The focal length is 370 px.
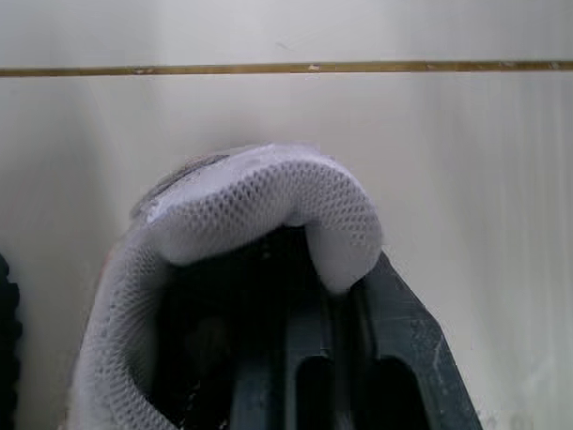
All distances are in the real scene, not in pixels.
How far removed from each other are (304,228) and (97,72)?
0.07 metres

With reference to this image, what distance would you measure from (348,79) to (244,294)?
0.06 metres

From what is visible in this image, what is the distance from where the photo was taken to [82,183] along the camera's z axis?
0.318 ft

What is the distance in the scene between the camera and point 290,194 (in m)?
0.06

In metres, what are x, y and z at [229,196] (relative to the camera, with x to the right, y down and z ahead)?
(-0.009, -0.003, 0.057)

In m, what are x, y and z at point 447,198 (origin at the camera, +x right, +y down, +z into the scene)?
(0.042, -0.004, 0.095)

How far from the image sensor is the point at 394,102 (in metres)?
0.09

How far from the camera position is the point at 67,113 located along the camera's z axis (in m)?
0.10

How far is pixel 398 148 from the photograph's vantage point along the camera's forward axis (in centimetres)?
9.4

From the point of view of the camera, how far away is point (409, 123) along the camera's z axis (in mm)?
94

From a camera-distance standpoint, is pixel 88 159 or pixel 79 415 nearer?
pixel 79 415

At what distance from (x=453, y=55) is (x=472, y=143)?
2.3 cm

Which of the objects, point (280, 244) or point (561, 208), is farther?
point (561, 208)

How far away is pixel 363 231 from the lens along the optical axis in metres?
0.06

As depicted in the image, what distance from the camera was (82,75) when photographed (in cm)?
9.7

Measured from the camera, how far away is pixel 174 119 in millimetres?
97

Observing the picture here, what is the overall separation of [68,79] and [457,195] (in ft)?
0.35

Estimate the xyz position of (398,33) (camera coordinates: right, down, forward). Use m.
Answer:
(0.028, -0.046, 0.093)

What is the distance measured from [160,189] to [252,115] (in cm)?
3.0

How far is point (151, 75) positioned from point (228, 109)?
0.02 metres
